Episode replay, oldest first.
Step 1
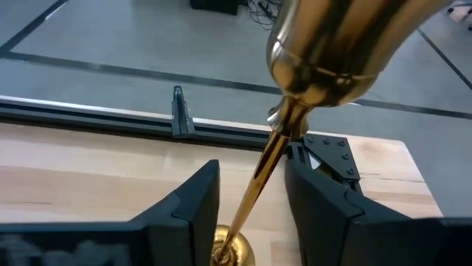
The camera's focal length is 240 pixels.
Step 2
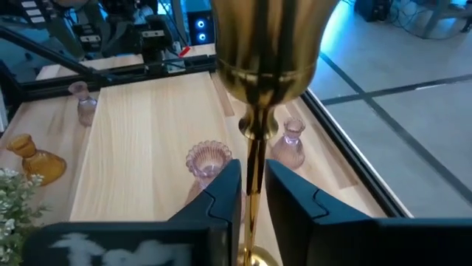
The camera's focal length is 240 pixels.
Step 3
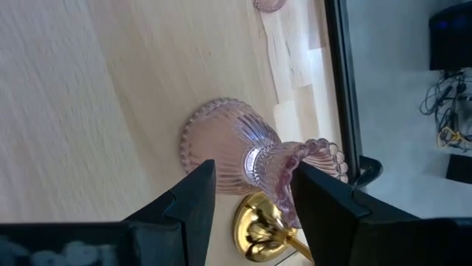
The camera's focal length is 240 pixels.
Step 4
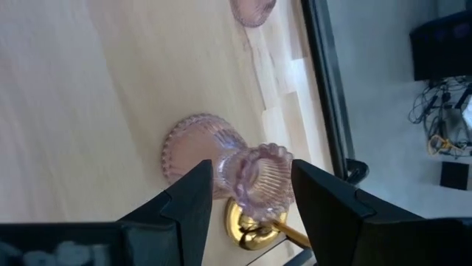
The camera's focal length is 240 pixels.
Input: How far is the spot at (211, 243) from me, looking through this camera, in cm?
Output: 20.4
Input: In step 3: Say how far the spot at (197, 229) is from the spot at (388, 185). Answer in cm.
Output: 256.1
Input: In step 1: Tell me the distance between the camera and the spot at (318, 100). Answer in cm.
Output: 5.9
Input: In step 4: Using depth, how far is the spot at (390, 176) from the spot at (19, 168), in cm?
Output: 262.7
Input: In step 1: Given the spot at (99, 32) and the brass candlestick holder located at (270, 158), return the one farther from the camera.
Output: spot at (99, 32)
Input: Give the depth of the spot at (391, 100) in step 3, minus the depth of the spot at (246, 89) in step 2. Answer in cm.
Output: 195.2
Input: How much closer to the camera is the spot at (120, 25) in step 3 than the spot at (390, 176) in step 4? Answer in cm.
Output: 206.7
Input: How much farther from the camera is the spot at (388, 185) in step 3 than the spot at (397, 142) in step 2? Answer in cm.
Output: 48.3
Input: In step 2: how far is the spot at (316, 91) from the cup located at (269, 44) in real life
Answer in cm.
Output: 219.6
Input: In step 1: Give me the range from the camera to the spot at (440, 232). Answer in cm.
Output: 3.7
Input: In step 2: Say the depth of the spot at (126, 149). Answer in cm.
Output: 32.5
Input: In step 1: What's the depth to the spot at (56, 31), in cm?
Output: 186.0
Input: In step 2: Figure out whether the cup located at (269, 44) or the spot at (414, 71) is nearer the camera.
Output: cup located at (269, 44)
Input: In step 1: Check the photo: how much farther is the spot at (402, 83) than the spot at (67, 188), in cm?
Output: 195.2
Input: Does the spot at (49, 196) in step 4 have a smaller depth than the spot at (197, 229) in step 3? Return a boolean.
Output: false
